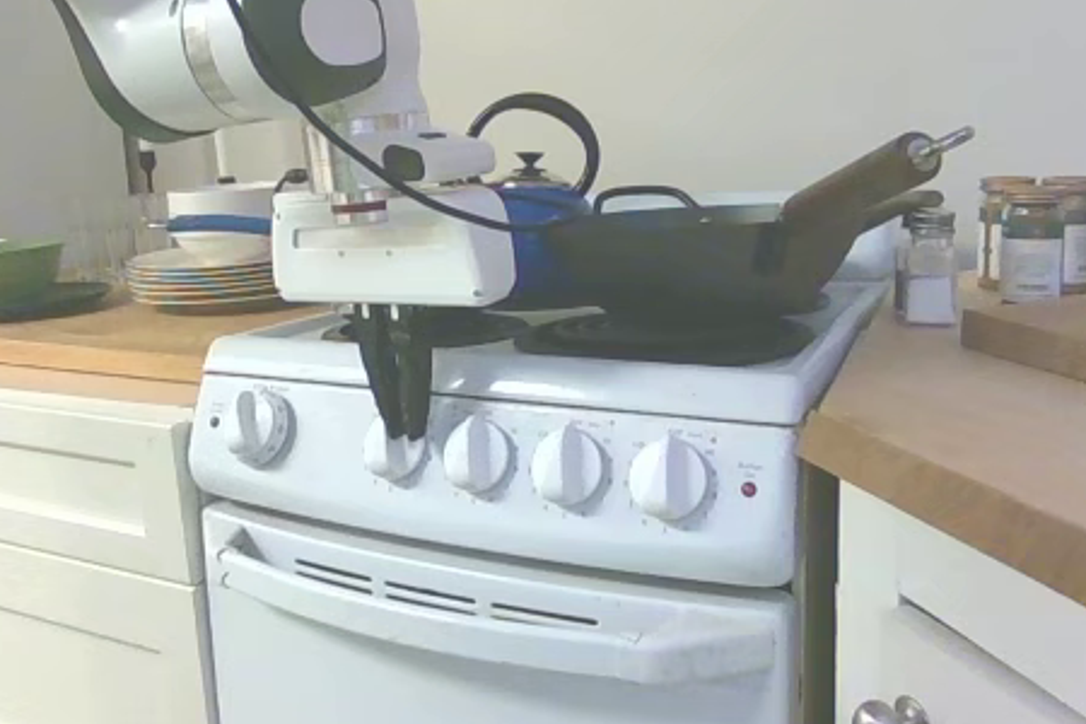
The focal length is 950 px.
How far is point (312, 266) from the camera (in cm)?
68.1
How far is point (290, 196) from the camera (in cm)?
70.3
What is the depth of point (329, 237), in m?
0.670
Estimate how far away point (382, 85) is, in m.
0.607
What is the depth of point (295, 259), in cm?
69.1
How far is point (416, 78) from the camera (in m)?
0.635
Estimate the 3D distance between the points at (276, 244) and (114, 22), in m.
0.198
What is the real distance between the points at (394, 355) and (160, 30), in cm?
25.7
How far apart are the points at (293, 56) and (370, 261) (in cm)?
16.9
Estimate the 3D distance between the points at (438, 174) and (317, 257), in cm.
14.2
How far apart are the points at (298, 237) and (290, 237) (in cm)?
0.6
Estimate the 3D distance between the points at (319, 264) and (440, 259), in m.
0.113
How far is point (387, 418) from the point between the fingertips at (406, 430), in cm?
1.7
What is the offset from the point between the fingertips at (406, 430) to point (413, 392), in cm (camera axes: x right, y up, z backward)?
0.7, 3.0, 1.6
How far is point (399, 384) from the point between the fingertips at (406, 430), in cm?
4.0
